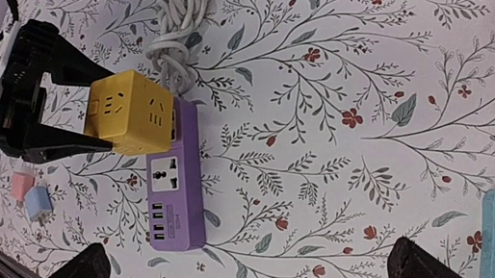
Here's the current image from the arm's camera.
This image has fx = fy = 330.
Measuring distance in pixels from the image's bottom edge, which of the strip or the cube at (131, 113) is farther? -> the cube
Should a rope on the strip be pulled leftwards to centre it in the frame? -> no
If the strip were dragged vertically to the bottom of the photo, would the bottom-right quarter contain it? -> no
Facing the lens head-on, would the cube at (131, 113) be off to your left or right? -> right
